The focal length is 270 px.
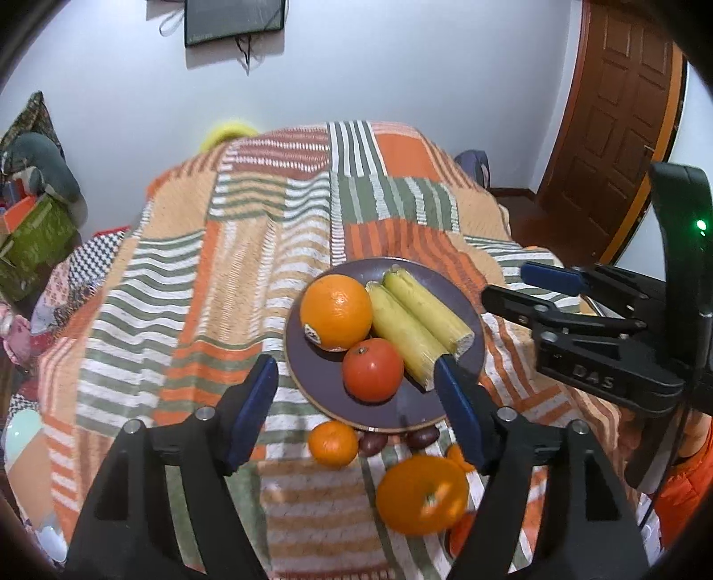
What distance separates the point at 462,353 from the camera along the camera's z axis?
0.239m

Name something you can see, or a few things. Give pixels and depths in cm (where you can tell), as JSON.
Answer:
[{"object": "small tangerine", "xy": [333, 444], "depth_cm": 16.7}, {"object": "wooden door", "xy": [624, 112]}, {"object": "dark purple plate", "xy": [444, 295]}, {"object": "large orange", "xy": [421, 495], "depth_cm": 12.9}, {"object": "red tomato", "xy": [372, 369], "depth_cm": 19.5}]

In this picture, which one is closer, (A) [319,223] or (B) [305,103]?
(A) [319,223]

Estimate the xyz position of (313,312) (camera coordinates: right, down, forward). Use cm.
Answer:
(-3.6, 2.0, 22.0)

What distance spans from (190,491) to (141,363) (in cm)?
24.3

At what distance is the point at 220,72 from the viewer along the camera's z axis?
73.8 centimetres

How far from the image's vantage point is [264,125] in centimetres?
99.0

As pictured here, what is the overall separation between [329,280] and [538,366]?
170 mm

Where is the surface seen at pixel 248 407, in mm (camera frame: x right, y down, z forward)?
(-37, 41, 82)

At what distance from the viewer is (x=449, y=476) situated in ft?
0.451

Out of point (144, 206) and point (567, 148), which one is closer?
point (144, 206)

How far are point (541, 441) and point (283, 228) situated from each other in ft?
1.204

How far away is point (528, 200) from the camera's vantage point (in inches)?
71.70

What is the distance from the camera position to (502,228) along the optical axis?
460mm

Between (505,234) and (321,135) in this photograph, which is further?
(321,135)

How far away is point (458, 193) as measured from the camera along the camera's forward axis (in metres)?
0.455

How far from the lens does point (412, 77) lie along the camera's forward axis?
1.001 meters

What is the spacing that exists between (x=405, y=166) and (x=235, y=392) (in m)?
0.491
